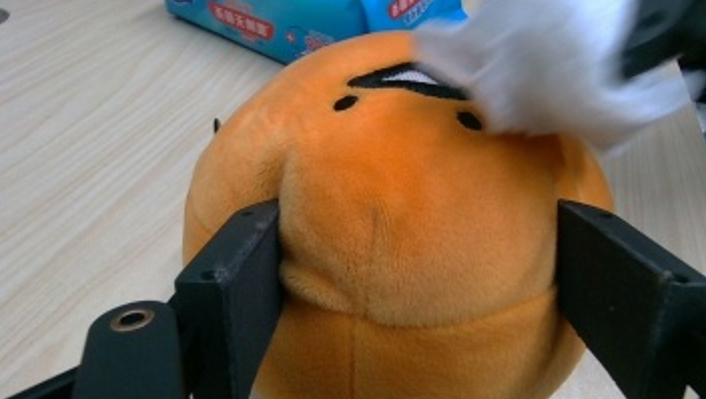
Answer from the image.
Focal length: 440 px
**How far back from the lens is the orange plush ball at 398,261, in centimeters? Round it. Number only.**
8

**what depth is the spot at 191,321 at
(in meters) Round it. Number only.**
0.07

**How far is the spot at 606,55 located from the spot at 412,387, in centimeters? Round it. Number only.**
7

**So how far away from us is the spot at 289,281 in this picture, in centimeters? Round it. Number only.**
8

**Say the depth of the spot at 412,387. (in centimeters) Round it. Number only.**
8

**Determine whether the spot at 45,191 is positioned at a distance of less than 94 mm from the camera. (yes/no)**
No

